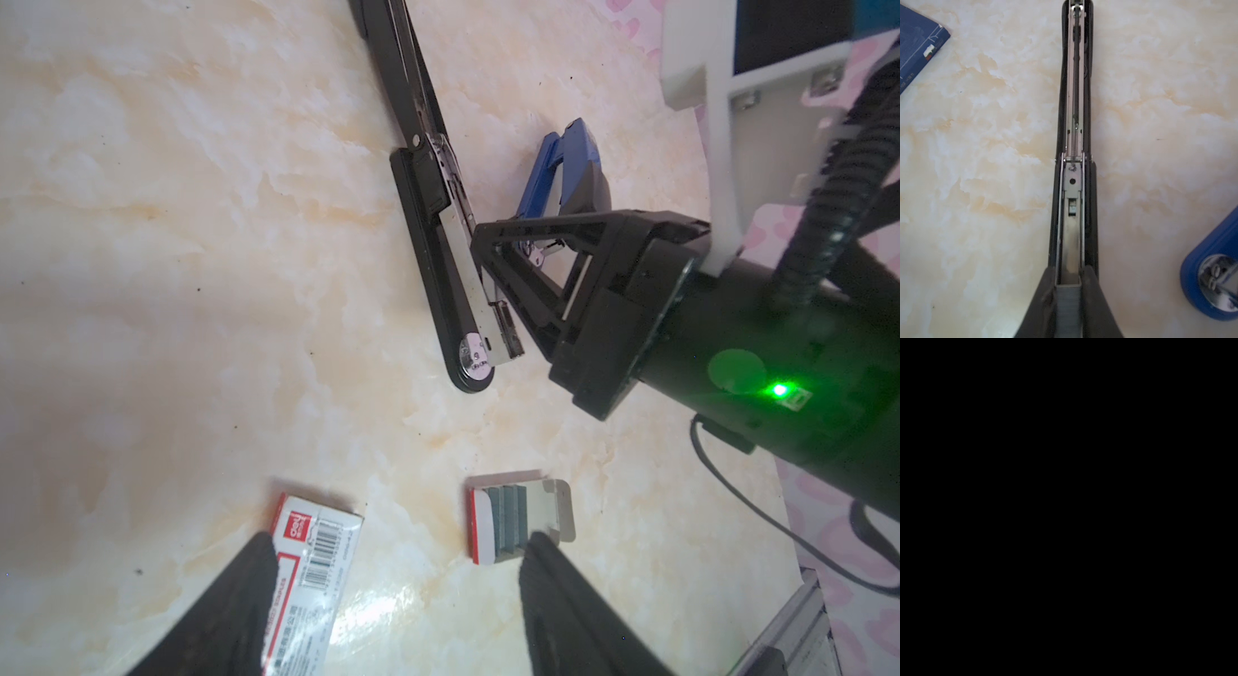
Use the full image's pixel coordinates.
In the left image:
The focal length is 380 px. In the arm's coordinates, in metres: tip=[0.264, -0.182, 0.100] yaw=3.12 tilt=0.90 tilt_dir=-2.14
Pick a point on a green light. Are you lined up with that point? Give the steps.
Green light: pixel (779, 389)
Spot straight below the gripper: (287, 511)
Error right in the image ≈ 0.114 m
Error up in the image ≈ 0.040 m
Image right, in the arm's axes = (cos(yaw), sin(yaw)) = (cos(3.12), sin(3.12)) = (-1.000, 0.022)
Image up, in the arm's axes = (-sin(yaw), cos(yaw)) = (-0.022, -1.000)
Move = error right × image right + error up × image up = 0.114 × (-1.000, 0.022) + 0.040 × (-0.022, -1.000) = (-0.115, -0.037) m
Target = tip + move = (0.264, -0.182) + (-0.115, -0.037) = (0.149, -0.219) m
Distance to move = √((-0.115)² + (-0.037)²) = 0.121 m
Lined up (within 0.02 m)? 0.121 ≥ 0.02, so no
